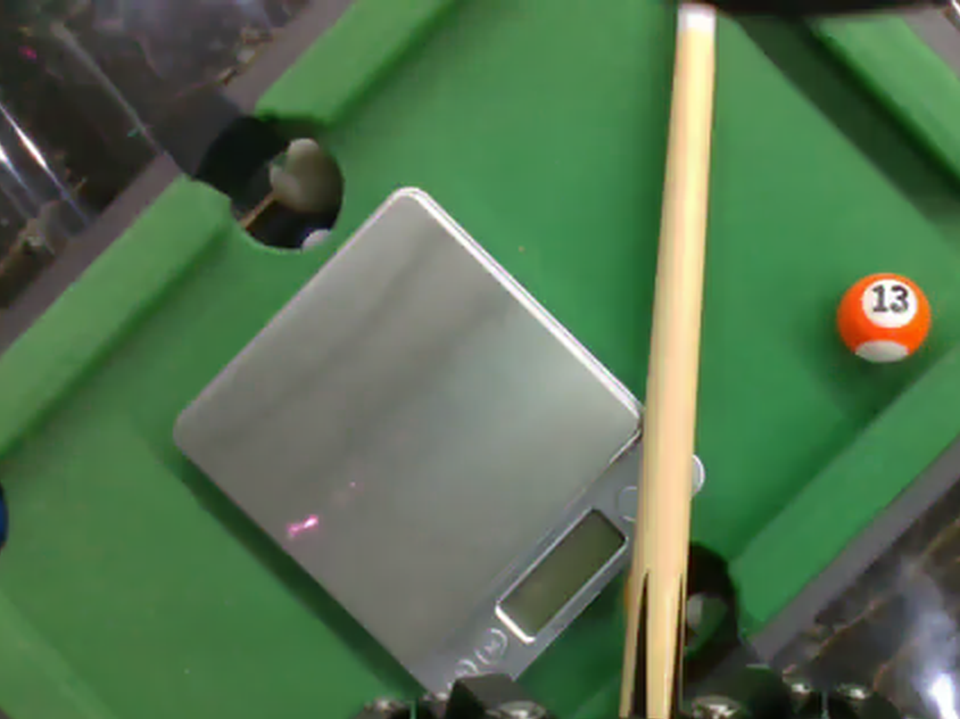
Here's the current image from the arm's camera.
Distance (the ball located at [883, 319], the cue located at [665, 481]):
7.6 cm.
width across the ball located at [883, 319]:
2.5 cm.
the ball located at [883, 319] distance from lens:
28.9 cm.
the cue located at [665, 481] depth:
28.9 cm.
